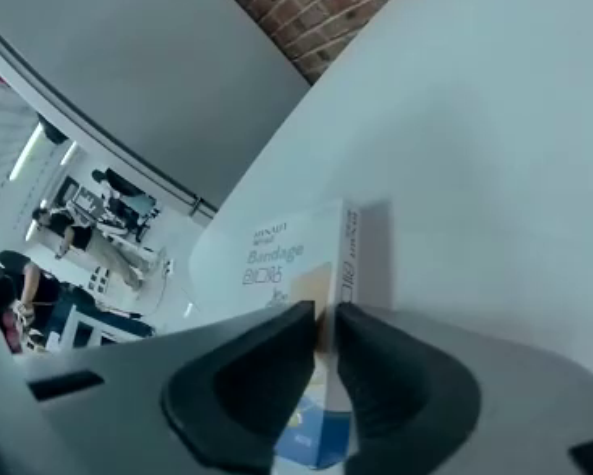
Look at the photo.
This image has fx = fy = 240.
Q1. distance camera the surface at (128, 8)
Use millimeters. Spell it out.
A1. three hundred fifty-nine millimetres

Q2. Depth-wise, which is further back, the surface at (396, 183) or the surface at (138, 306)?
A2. the surface at (138, 306)

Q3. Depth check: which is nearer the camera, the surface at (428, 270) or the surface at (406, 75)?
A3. the surface at (428, 270)

